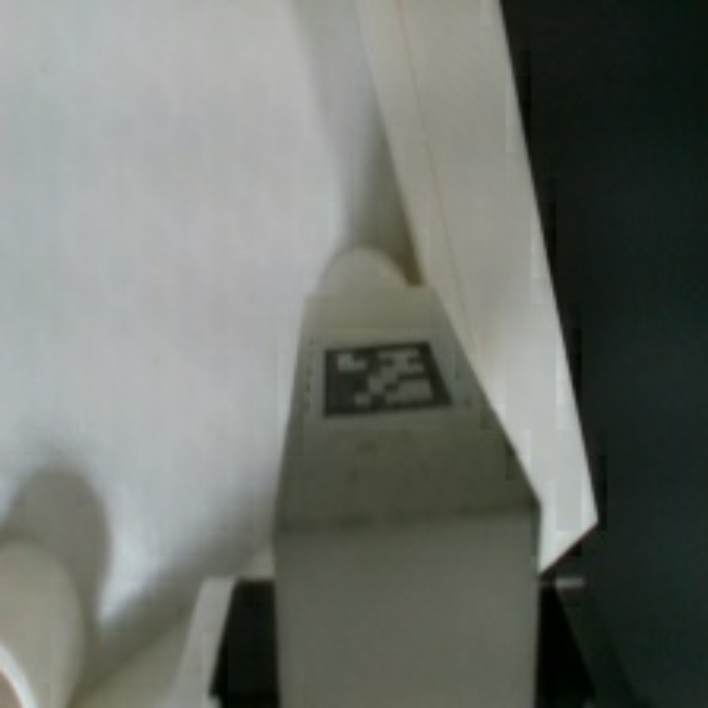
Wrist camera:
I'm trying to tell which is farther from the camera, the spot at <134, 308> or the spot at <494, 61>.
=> the spot at <134, 308>
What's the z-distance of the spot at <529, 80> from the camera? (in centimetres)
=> ~13.9 cm
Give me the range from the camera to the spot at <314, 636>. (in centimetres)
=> ~6.0 cm
